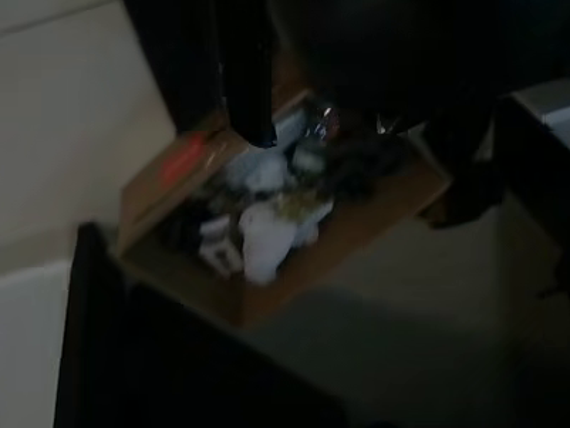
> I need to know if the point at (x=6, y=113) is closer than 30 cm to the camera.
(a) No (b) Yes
(a)
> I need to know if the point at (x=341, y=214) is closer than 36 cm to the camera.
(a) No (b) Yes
(a)
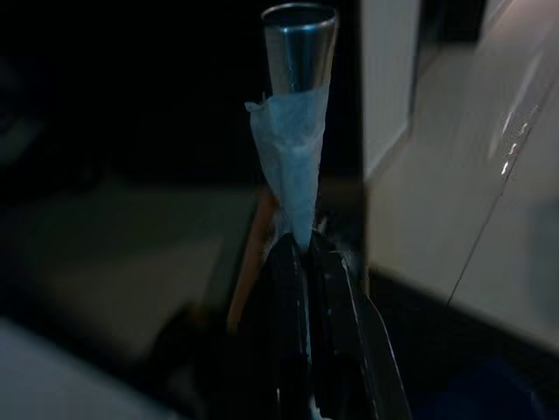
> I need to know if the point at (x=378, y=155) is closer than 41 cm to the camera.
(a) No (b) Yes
(a)
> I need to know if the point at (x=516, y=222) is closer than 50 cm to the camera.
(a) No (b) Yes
(a)
